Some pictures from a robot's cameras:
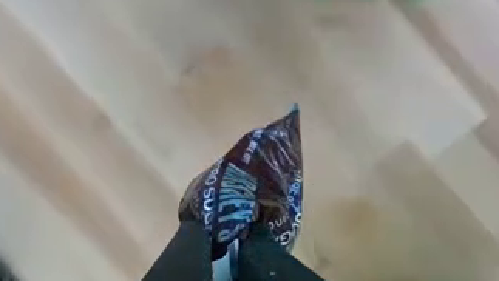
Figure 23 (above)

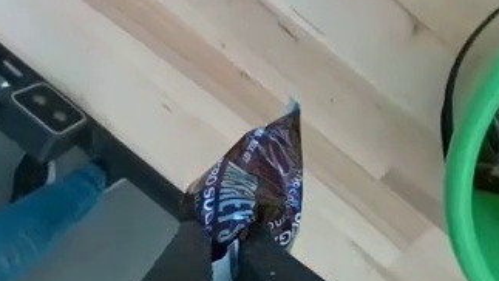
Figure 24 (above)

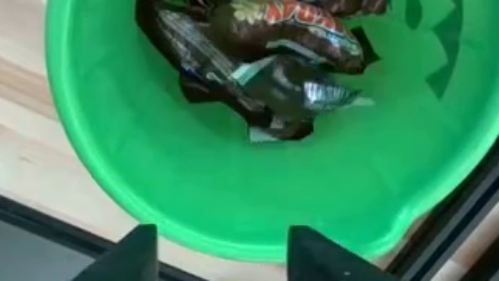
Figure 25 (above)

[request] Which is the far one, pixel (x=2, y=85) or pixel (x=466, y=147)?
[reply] pixel (x=2, y=85)
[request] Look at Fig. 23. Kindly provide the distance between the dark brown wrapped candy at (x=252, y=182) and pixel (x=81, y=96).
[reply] I'd say 243 millimeters.
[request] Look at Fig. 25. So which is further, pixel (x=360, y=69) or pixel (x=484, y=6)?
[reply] I'd go with pixel (x=360, y=69).
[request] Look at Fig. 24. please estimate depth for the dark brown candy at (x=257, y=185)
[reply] 117 millimeters or so.
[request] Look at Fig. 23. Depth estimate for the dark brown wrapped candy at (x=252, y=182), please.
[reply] The camera is 118 millimeters from the dark brown wrapped candy at (x=252, y=182).
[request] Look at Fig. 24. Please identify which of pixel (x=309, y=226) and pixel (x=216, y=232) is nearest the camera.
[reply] That would be pixel (x=216, y=232).
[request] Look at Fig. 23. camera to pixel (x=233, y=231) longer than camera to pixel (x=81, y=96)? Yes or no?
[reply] No
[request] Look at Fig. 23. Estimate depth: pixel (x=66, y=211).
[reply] Estimated at 343 millimeters.
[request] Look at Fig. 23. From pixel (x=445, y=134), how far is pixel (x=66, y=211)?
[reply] Roughly 253 millimeters in a straight line.
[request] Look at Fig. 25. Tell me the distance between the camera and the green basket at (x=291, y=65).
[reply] Around 242 millimeters.
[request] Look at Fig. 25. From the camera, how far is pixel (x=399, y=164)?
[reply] Estimated at 228 millimeters.
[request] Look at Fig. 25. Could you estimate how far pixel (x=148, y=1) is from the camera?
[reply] Roughly 238 millimeters.
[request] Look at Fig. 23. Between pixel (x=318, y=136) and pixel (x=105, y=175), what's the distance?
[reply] Around 144 millimeters, point to point.
